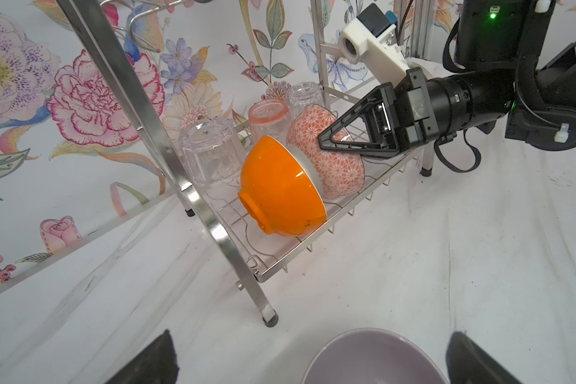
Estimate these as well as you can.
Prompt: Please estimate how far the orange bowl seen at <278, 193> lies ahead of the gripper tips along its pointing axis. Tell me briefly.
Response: 0.18 meters from the fingertips.

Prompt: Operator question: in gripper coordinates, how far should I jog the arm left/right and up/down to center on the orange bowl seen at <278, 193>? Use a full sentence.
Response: The gripper should go 0.03 meters to the left and 0.03 meters down.

